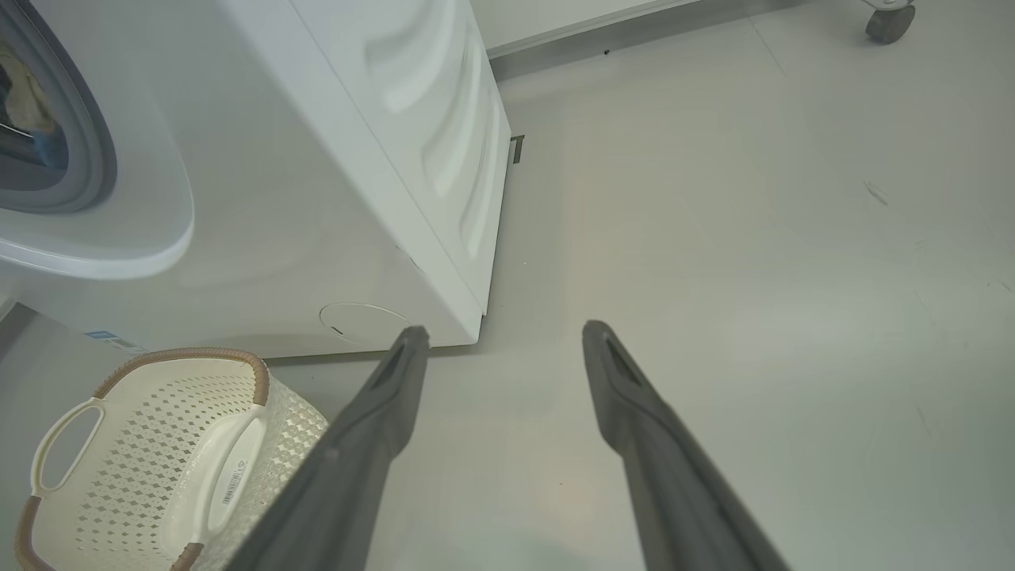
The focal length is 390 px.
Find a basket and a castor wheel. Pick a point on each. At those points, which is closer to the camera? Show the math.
Basket: at (142, 444), depth ≈ 47.2 cm
Castor wheel: at (888, 21), depth ≈ 56.3 cm
Depths: 47.2 < 56.3
Answer: basket
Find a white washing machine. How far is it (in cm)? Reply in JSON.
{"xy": [316, 159], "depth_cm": 25.0}
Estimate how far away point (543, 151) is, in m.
0.674
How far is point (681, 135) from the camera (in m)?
0.598
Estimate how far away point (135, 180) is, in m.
0.305
